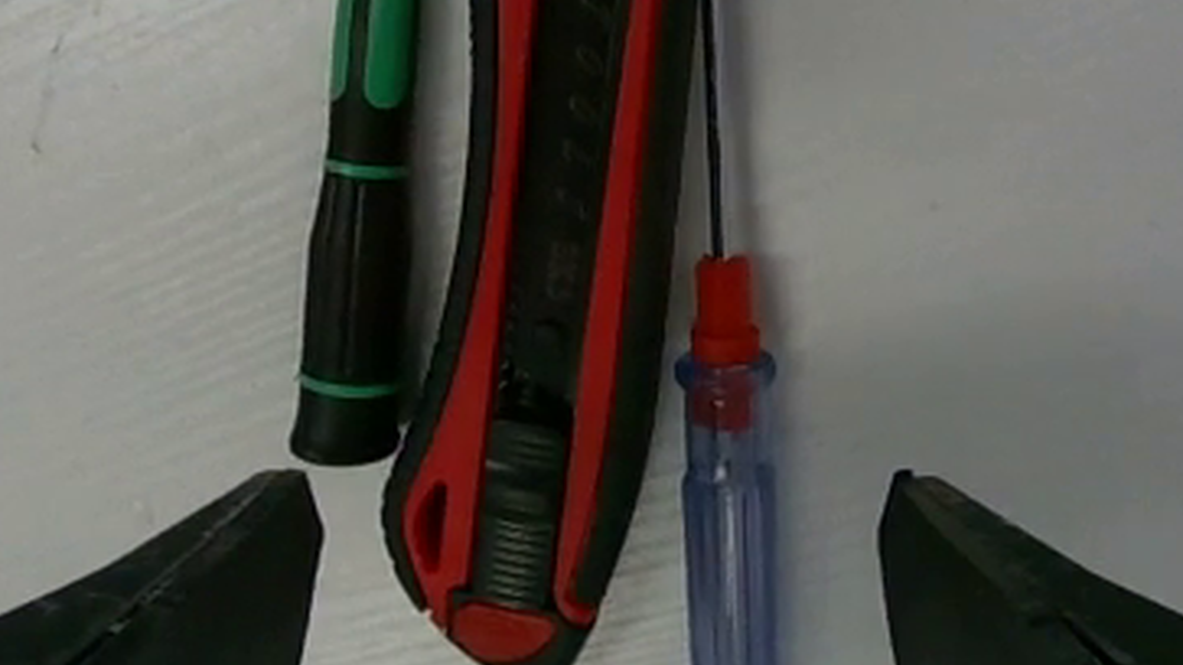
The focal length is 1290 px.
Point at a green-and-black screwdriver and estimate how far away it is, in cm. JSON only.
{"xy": [350, 171], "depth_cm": 19.5}
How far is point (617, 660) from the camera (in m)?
0.224
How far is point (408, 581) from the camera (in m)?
0.211
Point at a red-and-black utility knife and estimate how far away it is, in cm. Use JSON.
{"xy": [555, 171], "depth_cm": 18.9}
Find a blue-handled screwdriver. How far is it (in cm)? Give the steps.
Location: (731, 529)
Edges: (679, 359), (770, 357)
Span in the image = sqrt((770 - 679)^2 + (359 - 357)^2) = 91 px
Real span: about 1.4 cm
Depth = focal length * real span / span in the image = 1290 * 1.4 / 91 = 19.8 cm
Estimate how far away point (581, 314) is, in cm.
19.3
